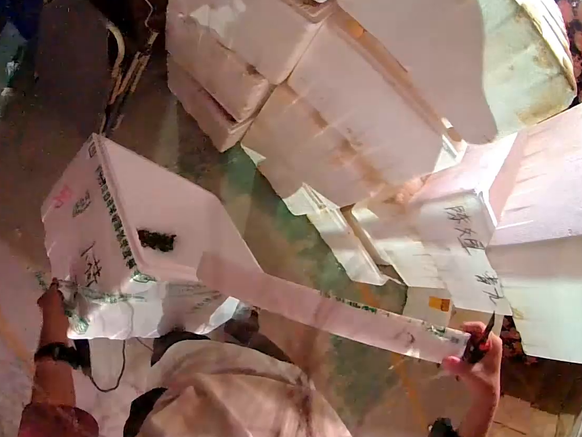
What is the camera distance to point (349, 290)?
1.672 metres

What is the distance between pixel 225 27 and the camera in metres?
0.738

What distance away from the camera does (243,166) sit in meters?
1.443

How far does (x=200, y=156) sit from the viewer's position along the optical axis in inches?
55.47

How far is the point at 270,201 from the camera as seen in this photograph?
4.975ft

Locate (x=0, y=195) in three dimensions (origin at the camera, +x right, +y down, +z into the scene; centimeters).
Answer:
(-125.9, -9.9, 98.8)

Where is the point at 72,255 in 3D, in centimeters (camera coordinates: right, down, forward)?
(-47.8, 8.8, 59.5)

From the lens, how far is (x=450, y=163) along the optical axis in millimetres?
717

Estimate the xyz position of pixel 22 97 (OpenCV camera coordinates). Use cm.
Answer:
(-118.4, -56.6, 100.9)

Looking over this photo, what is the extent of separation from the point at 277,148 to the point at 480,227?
0.778 metres

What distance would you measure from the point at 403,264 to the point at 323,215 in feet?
1.309

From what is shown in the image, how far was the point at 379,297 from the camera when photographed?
164.2 centimetres

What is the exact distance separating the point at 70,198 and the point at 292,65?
2.150ft

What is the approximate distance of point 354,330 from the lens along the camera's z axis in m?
0.406

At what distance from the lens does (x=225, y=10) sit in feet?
2.229

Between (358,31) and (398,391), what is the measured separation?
1.896 metres
